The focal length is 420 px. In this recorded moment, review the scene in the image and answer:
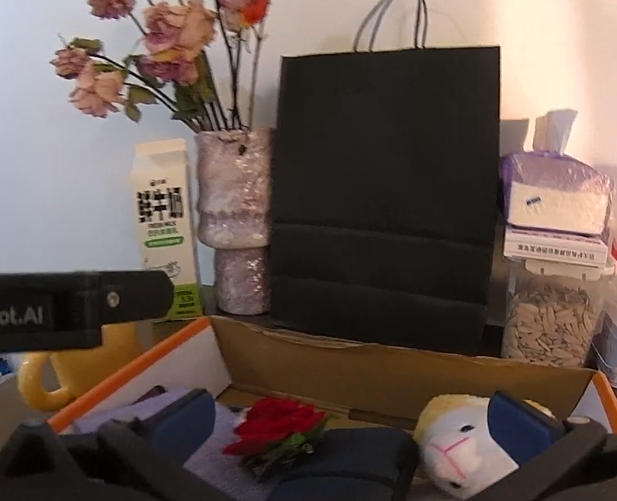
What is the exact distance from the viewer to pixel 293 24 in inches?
21.59

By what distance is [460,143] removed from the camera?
0.38 meters

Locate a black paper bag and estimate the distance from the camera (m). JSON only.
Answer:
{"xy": [384, 193], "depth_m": 0.432}

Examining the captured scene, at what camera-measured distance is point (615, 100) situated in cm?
38.6

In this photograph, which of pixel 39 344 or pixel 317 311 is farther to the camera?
pixel 317 311

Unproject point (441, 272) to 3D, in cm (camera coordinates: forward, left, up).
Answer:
(41.8, -13.7, -2.2)

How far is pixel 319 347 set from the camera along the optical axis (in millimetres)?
329

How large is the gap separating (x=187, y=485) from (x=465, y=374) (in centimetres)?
26.9

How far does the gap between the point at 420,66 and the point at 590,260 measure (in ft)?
0.82

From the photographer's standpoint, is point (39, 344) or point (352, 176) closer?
point (39, 344)

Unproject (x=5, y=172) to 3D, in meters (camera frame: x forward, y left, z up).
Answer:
(1.031, 0.939, 0.266)

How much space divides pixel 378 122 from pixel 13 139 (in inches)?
43.86

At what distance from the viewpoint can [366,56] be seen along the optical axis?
1.372ft

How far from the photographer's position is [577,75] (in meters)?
0.40

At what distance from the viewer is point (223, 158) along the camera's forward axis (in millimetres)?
498

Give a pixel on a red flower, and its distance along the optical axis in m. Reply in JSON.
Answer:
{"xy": [278, 423], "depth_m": 0.205}

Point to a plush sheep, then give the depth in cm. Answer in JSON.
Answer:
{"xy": [457, 451], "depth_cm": 16.3}

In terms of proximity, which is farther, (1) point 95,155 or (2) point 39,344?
(1) point 95,155

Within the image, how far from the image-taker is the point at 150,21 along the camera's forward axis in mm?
388

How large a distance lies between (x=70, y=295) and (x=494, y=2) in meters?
0.55

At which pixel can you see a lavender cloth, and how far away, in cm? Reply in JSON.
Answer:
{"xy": [227, 462], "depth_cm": 22.5}

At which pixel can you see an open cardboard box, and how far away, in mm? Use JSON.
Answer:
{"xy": [407, 378], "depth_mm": 305}
